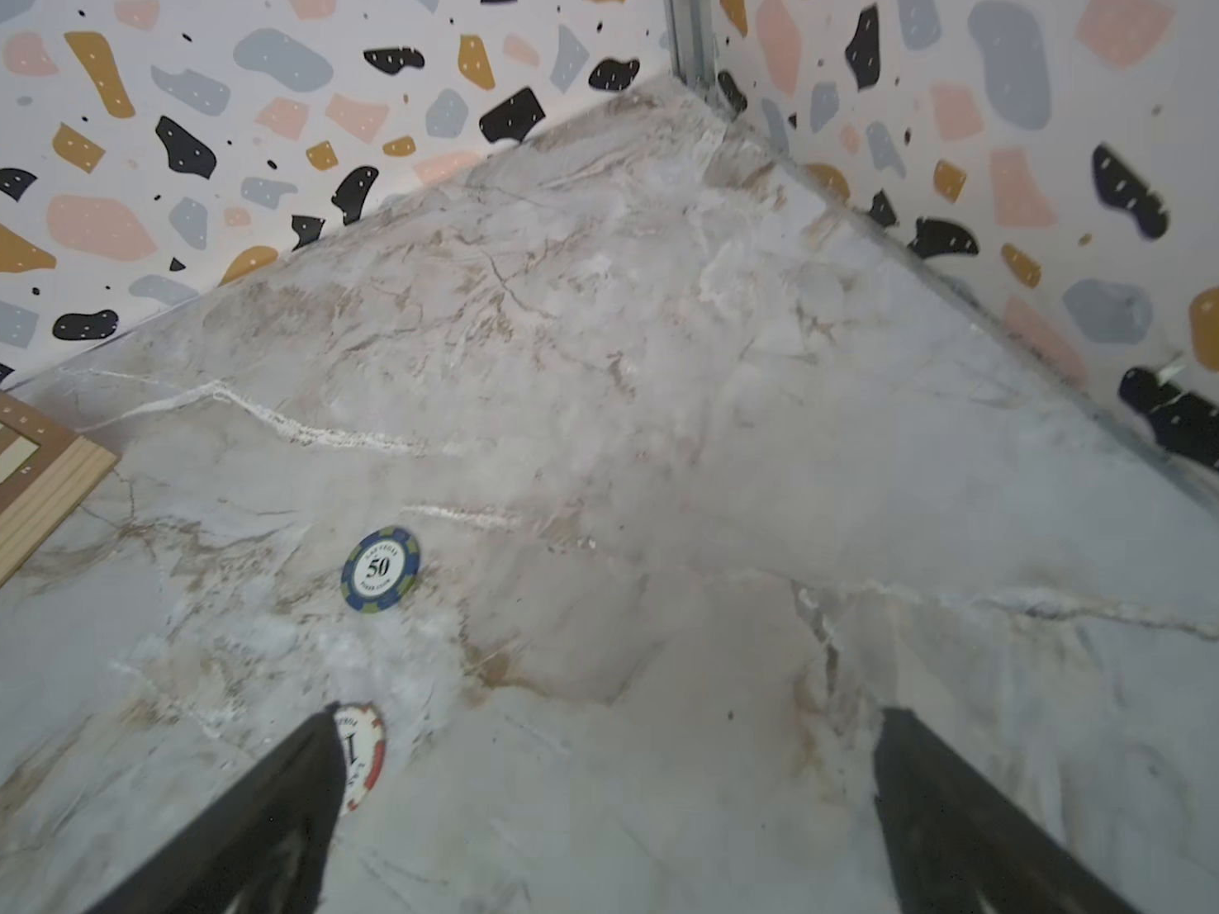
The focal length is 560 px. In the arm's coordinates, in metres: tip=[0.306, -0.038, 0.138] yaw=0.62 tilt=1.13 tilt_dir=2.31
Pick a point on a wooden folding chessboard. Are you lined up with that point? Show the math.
Wooden folding chessboard: pixel (25, 460)
Going straight down, the gripper lands at: (701, 812)
Gap right in the picture ≈ -0.384 m
Gap up in the picture ≈ 0.167 m
Picture right, in the arm's axes = (cos(yaw), sin(yaw)) = (cos(0.62), sin(0.62)) = (0.814, 0.581)
Picture up, in the arm's axes = (-sin(yaw), cos(yaw)) = (-0.581, 0.814)
Move = gap right * picture right + gap up * picture up = -0.384 * (0.814, 0.581) + 0.167 * (-0.581, 0.814) = (-0.410, -0.087) m
Goal = tip + move = (0.306, -0.038) + (-0.410, -0.087) = (-0.104, -0.125) m
Length of the move = sqrt((-0.410)^2 + (-0.087)^2) = 0.419 m
Lined up (within 0.02 m)? 0.419 >= 0.02, so no
